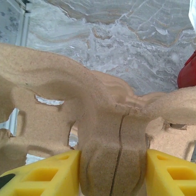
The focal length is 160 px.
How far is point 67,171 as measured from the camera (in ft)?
0.22

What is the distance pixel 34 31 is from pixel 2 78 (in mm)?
389

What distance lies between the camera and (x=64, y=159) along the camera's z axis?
77 millimetres

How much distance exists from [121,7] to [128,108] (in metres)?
0.39

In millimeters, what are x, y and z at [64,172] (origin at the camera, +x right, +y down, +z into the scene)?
(-14, 30, 66)

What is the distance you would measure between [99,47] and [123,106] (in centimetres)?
33.0

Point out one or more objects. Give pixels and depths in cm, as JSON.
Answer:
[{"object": "brown pulp cup carrier", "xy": [100, 106], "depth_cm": 7.8}]

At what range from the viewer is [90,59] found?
0.39 meters

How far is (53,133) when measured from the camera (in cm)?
11.1

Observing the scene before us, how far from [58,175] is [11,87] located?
6.4 cm

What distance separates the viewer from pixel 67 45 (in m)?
0.40

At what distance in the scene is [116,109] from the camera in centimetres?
7.8

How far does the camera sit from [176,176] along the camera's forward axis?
0.07 meters

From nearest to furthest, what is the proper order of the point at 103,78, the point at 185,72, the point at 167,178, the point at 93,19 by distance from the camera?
1. the point at 167,178
2. the point at 103,78
3. the point at 185,72
4. the point at 93,19

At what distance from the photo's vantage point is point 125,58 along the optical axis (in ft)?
1.21

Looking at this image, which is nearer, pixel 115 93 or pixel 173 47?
pixel 115 93

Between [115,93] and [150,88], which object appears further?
[150,88]

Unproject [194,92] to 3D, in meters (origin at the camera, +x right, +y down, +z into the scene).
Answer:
(0.048, -0.003, 0.076)
